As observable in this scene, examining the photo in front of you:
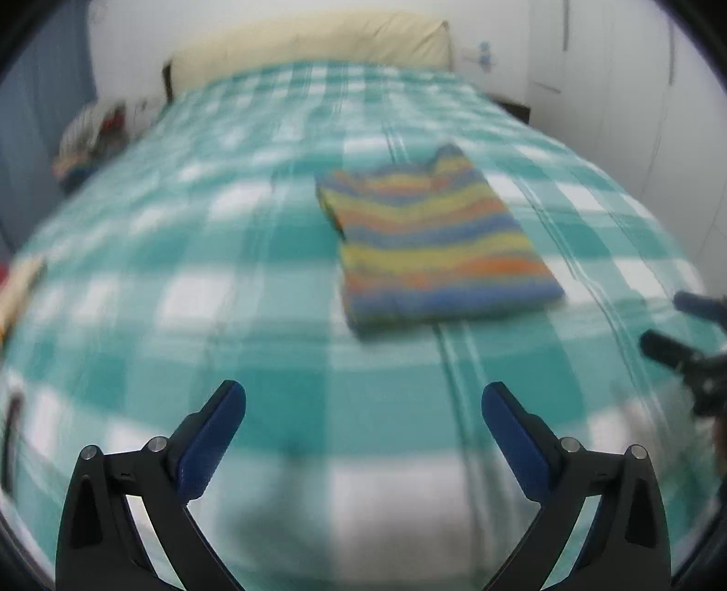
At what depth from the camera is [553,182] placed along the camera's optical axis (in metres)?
0.363

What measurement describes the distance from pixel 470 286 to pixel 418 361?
0.068 meters

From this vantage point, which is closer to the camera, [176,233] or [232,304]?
[232,304]

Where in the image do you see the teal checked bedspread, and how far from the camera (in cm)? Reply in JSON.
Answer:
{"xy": [227, 282], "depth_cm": 24.6}

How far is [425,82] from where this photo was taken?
1.052m

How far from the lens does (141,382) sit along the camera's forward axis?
0.564 feet

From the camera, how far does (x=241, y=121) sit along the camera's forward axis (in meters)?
0.812

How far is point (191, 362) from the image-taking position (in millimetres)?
188

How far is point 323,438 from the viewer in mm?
154

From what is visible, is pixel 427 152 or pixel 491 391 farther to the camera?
pixel 427 152

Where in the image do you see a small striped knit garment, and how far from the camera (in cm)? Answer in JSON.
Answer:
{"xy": [435, 241], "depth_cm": 24.2}

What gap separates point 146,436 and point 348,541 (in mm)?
156

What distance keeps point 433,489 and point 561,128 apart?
6.260ft

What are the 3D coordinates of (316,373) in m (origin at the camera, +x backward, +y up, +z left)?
(-0.184, -0.052, 0.031)

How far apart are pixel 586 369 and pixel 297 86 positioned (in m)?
1.429

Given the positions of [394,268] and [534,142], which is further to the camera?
[534,142]

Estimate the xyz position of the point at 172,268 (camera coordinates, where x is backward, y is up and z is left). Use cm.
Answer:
(-26.2, 3.1, 21.1)

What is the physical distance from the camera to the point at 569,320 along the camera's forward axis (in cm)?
20.0

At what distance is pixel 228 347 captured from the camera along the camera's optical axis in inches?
7.83
